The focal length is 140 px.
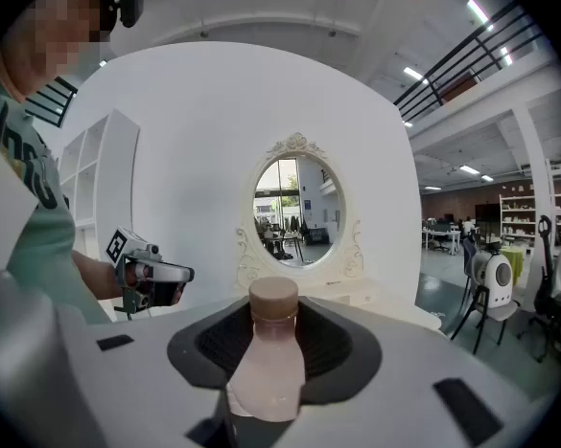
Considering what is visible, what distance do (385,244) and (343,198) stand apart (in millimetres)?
380

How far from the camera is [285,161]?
0.732 meters

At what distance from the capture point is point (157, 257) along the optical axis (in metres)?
0.251

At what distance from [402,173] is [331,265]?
747 mm

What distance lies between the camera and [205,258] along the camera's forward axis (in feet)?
2.195

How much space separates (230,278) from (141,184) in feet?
2.618

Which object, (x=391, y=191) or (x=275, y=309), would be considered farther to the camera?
(x=391, y=191)

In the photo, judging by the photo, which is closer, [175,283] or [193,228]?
[175,283]

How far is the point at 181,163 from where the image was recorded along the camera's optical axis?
2.166 feet

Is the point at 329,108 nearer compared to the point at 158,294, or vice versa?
the point at 158,294

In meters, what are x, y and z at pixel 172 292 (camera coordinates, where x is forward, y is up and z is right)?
(0.217, -0.130, -0.204)

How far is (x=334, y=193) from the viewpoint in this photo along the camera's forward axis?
753mm

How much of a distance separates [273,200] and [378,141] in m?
0.748

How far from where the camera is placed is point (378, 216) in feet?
2.411

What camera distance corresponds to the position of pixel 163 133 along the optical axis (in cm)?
65.5

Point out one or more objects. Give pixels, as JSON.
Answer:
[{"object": "small bottle", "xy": [265, 369]}]

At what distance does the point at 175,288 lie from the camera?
0.219 metres

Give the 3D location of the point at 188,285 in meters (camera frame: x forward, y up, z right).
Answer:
(0.664, -0.336, -0.499)
